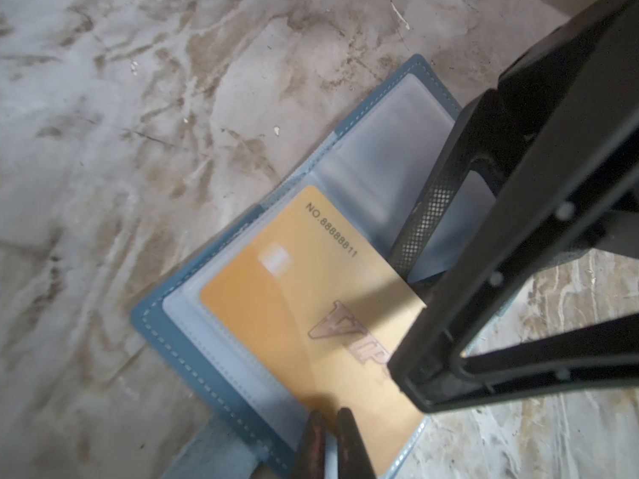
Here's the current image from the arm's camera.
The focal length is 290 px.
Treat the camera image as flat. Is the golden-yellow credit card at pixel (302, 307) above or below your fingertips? above
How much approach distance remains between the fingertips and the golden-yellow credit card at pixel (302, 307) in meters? 0.022 metres
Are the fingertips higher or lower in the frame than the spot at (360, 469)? higher
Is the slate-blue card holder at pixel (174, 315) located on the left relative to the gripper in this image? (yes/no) yes
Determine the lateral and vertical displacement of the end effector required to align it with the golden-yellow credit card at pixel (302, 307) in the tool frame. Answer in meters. left 0.008 metres, up 0.031 metres
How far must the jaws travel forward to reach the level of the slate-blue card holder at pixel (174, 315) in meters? 0.018 metres
